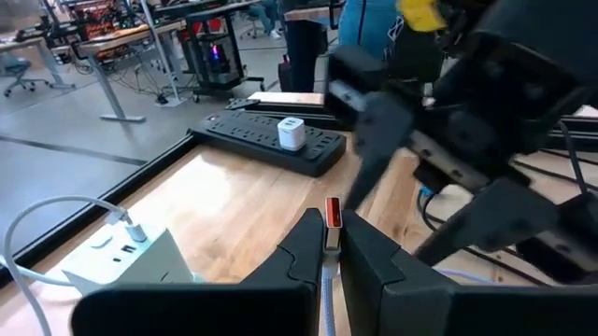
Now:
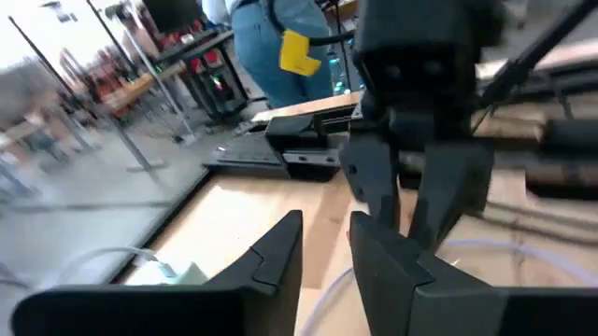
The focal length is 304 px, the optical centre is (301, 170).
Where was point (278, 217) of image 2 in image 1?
[260, 202]
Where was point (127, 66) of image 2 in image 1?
[123, 10]
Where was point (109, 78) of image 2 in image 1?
[101, 16]
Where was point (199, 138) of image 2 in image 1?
[184, 103]
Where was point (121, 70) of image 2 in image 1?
[115, 11]
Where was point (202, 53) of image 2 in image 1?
[206, 18]
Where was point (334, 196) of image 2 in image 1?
[322, 194]
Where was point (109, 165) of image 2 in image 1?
[82, 109]
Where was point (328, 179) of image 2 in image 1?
[318, 175]
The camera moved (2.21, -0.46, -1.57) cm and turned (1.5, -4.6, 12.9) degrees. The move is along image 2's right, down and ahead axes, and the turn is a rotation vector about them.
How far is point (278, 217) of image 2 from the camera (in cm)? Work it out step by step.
Same point in image 1: (260, 202)
Lens distortion: small
With the camera's turn undone = (260, 202) rotated by (-1.5, 4.6, -12.9) degrees = (293, 215)
Parallax in x = 293 - 278 = 15 px
Pixels from centre = 293 - 301 = -8 px
Depth = (focal length × move right - pixels from centre × move ahead) / parallax = (304 × 2.21 - (-8) × (-1.57)) / 15 = (671.84 - 12.56) / 15 = 659.28 / 15 = 44.0 cm
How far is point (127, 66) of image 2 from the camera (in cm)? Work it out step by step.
Same point in image 1: (123, 10)
Lens distortion: small
With the camera's turn undone = (123, 10) rotated by (-1.5, 4.6, -12.9) degrees = (128, 65)
Parallax in x = 128 - 127 = 1 px, too small to triangulate
Depth ≈ 357.1 cm
